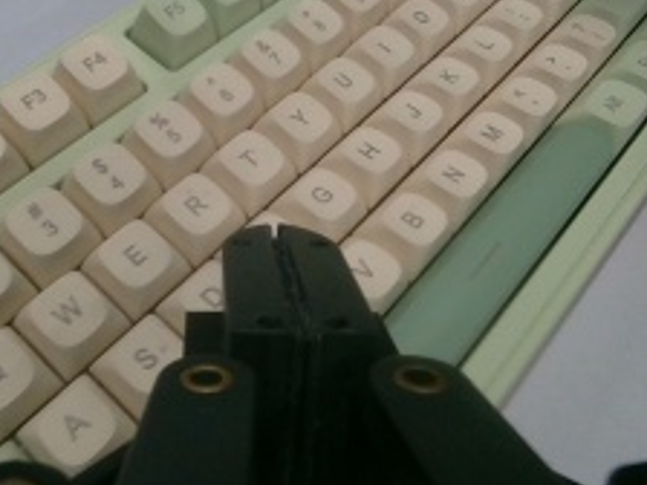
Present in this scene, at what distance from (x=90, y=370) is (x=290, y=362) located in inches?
2.41

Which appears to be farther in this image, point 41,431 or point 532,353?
point 532,353

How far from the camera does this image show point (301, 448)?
76mm

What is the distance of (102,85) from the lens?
148 mm

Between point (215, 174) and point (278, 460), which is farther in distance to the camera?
point (215, 174)

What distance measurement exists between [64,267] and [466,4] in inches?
5.62

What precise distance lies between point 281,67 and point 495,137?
0.058 metres

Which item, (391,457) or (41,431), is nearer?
(391,457)

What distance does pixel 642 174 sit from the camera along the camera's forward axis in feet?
0.603

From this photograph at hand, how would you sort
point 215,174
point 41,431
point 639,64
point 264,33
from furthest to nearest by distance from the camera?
point 639,64, point 264,33, point 215,174, point 41,431

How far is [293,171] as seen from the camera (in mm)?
157

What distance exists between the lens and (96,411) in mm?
113

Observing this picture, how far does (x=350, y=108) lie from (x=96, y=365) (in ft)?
0.303

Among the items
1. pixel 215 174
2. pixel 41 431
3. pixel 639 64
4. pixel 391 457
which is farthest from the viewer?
pixel 639 64

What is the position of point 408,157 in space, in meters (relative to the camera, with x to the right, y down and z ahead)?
(0.021, -0.022, 0.167)

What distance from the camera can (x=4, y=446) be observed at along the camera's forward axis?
0.109m

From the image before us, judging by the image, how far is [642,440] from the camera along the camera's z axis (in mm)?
166

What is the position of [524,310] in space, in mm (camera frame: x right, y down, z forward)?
(44, 15, 152)

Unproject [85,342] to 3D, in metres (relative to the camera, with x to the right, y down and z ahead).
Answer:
(-0.048, 0.020, 0.120)

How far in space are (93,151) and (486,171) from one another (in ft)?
0.313

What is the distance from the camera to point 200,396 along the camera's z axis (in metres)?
0.066

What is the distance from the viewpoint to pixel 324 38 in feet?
0.575

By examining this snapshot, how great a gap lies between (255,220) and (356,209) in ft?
0.079
